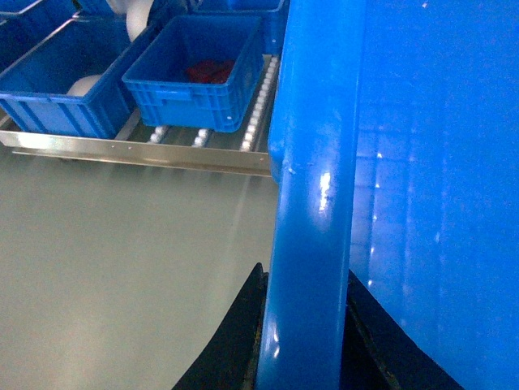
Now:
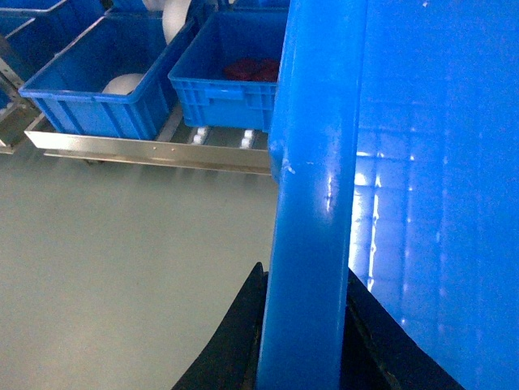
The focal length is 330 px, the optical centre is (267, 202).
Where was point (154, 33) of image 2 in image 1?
[120, 36]
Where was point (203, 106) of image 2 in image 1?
[158, 107]
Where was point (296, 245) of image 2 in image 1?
moved
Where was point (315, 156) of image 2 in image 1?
moved
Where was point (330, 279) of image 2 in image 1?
on the gripper
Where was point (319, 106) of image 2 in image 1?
moved
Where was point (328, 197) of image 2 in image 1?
moved
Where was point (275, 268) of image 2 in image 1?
on the gripper
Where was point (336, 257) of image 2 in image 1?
on the gripper
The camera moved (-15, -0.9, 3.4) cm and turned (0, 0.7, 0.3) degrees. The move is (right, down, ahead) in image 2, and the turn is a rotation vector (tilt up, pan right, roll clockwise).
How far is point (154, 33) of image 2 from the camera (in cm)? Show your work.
Same point in image 1: (120, 36)
Lens distortion: small
Without the rotation = (120, 36) rotated by (0, -0.7, -0.3) degrees = (114, 36)
Disparity in x = 114 − 154 = -40 px
Pixels from centre = 114 − 267 = -153 px
Depth = (focal length × move right − pixels from centre × move ahead) / disparity = (330 × (-15) − (-153) × 3.4) / (-40) = (-4950 − (-520.2)) / (-40) = -4429.8 / (-40) = 110.7 cm
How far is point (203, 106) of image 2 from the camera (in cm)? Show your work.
Same point in image 1: (158, 107)
Lens distortion: small
Without the rotation = (158, 107) rotated by (0, -0.7, -0.3) degrees = (153, 107)
Disparity in x = 153 − 203 = -50 px
Pixels from centre = 153 − 267 = -114 px
Depth = (focal length × move right − pixels from centre × move ahead) / disparity = (330 × (-15) − (-114) × 3.4) / (-50) = (-4950 − (-387.6)) / (-50) = -4562.4 / (-50) = 91.2 cm
